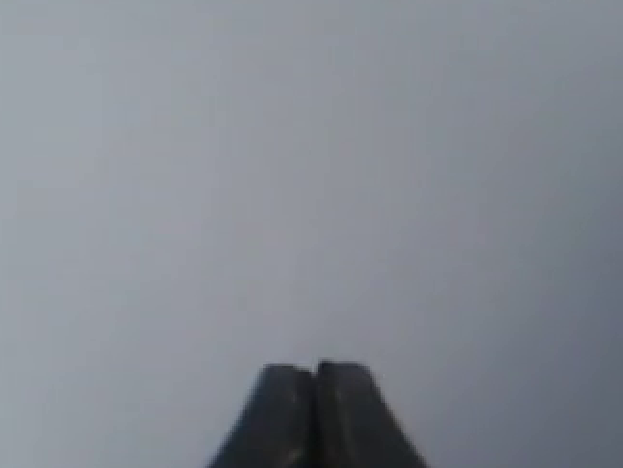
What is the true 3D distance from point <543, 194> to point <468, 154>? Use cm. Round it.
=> 8 centimetres
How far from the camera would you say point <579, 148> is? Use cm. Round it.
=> 91 centimetres
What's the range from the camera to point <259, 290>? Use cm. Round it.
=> 89 centimetres
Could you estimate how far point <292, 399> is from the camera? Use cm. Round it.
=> 11 centimetres
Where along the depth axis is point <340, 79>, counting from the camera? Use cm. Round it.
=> 91 centimetres
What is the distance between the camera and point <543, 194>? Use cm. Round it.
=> 91 centimetres
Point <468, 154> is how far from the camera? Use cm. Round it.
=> 91 centimetres
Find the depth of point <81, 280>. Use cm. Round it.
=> 88 centimetres
